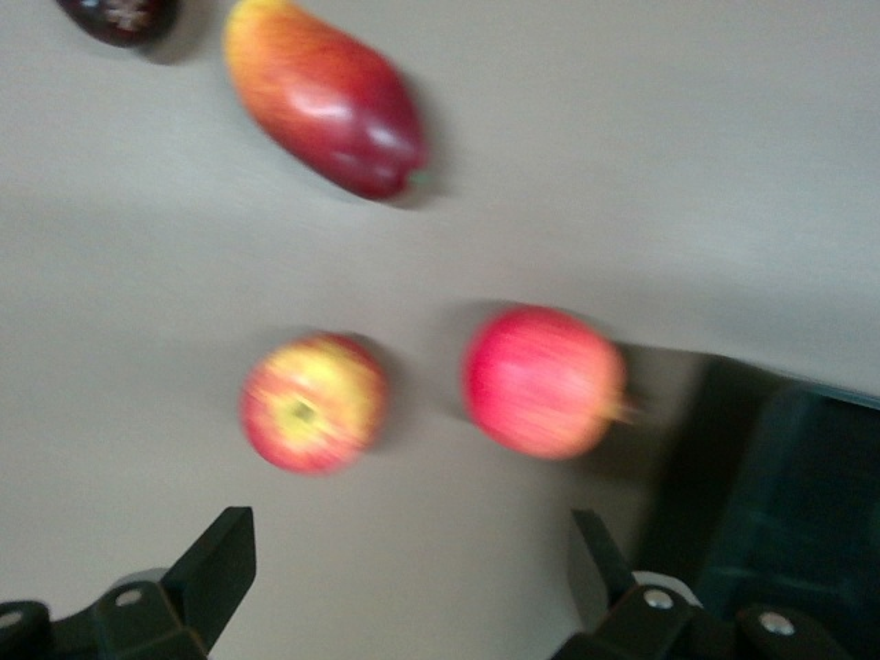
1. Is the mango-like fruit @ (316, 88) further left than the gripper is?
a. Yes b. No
a
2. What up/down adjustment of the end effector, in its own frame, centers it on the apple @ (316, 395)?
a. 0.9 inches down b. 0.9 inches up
b
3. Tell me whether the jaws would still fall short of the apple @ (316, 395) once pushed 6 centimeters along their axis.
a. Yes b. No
a
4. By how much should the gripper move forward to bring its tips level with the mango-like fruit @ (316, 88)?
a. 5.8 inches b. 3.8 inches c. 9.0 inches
b
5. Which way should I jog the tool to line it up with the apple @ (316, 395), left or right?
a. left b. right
a
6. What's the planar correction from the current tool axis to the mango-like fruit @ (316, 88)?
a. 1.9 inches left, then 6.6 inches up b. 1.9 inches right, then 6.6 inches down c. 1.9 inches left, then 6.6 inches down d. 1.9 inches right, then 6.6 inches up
a
